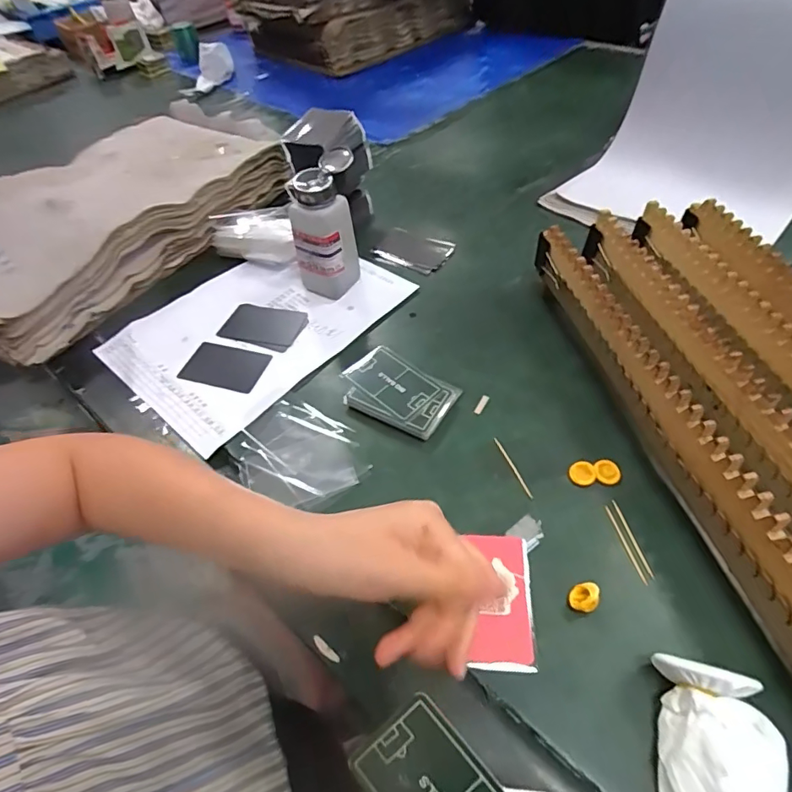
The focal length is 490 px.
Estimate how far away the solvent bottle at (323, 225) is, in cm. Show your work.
Endpoints: (311, 168), (335, 299)
True size ≈ 14.5 cm
Apparent size = √((335 - 311)² + (299 - 168)²) = 133 px
Depth = focal length × true size / apparent size = 490 × 14.5 / 133 = 53.4 cm
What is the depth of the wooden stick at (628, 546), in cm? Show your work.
Endpoints: (608, 505), (646, 584)
True size ≈ 6.6 cm
Apparent size = √((646 - 608)² + (584 - 505)²) = 88 px
Depth = focal length × true size / apparent size = 490 × 6.6 / 88 = 36.8 cm
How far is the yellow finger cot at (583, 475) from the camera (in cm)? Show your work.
Endpoints: (567, 473), (596, 473)
True size ≈ 2.3 cm
Apparent size = 596 - 567 = 29 px
Depth = focal length × true size / apparent size = 490 × 2.3 / 29 = 38.9 cm
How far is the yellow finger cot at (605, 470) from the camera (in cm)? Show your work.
Endpoints: (595, 473), (621, 473)
True size ≈ 2.2 cm
Apparent size = 621 - 595 = 26 px
Depth = focal length × true size / apparent size = 490 × 2.2 / 26 = 41.5 cm
